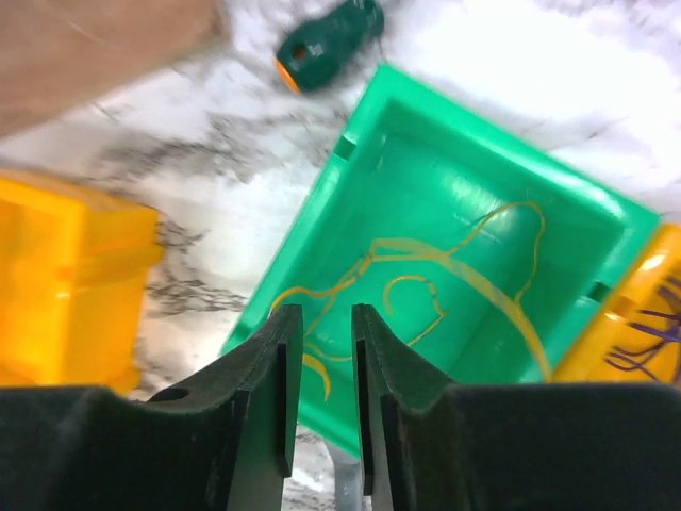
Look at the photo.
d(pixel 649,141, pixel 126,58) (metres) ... 0.295
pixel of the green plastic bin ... 511,144
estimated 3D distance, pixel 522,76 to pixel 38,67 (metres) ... 0.283
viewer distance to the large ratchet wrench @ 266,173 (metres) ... large ratchet wrench not found
